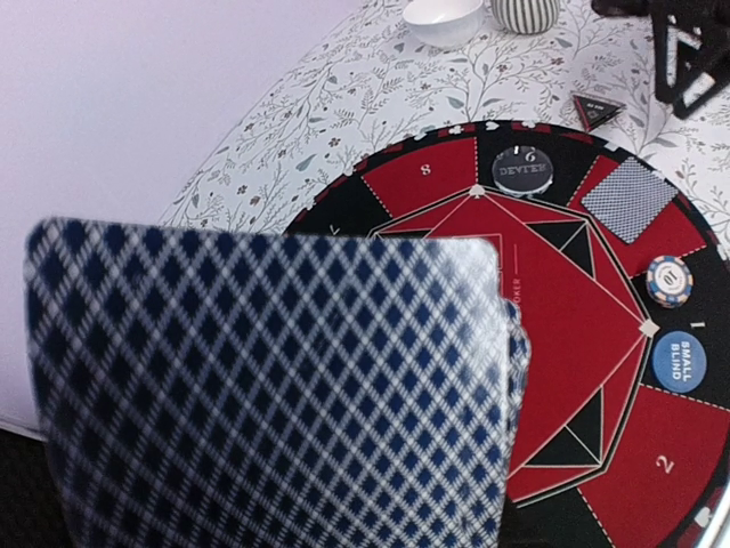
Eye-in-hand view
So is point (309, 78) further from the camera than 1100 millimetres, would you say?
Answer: no
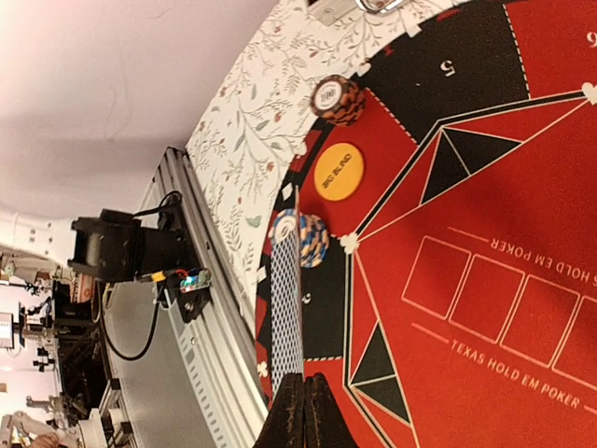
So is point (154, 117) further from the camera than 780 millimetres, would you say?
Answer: no
